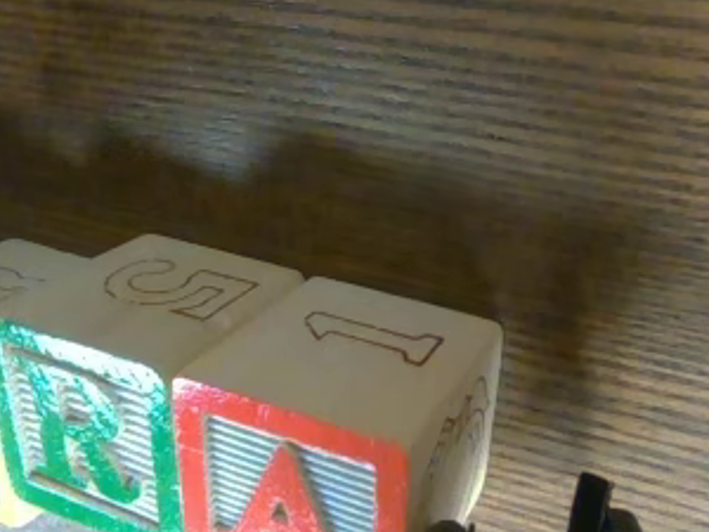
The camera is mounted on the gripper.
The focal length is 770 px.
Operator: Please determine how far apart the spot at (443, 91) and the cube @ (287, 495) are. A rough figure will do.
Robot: 5 cm.
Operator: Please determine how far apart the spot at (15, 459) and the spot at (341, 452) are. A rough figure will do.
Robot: 5 cm.
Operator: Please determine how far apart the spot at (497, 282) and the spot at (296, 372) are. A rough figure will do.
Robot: 3 cm.
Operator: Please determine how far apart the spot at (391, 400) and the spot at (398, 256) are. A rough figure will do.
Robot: 3 cm.
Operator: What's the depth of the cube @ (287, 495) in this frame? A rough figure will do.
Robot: 9 cm.
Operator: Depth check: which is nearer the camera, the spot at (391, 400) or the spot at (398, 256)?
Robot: The spot at (391, 400).
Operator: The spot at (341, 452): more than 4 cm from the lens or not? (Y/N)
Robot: Y.
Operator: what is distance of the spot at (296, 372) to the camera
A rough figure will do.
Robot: 9 cm.
